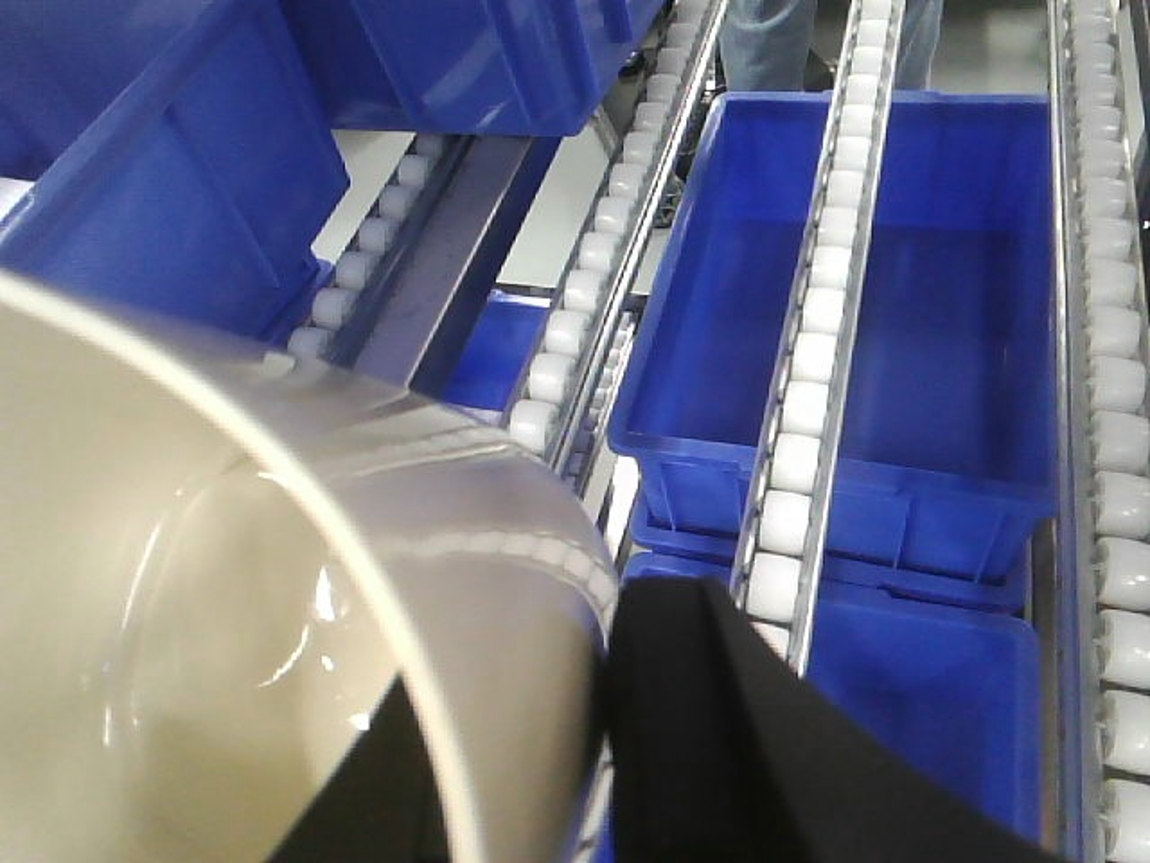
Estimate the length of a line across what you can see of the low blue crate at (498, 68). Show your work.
Actual size ≈ 20.7 cm
Edge pixels: (311, 68), (619, 68)
Size in the image = 619 - 311 = 308 px
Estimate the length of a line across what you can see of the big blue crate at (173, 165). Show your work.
Actual size ≈ 14.7 cm
Edge pixels: (173, 36), (173, 313)
Size in the image = 313 - 36 = 277 px
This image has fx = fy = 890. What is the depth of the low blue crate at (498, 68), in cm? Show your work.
Depth = focal length · actual size / size in the image = 890 · 20.7 / 308 = 59.8 cm
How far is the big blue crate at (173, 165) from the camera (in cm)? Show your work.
Depth = focal length · actual size / size in the image = 890 · 14.7 / 277 = 47.2 cm
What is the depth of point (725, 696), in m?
0.091
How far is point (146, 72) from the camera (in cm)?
46.6
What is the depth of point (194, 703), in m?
0.156
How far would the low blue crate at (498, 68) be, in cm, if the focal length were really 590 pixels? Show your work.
Depth = focal length · actual size / size in the image = 590 · 20.7 / 308 = 39.7 cm
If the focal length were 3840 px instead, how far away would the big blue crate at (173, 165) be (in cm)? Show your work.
Depth = focal length · actual size / size in the image = 3840 · 14.7 / 277 = 203.8 cm
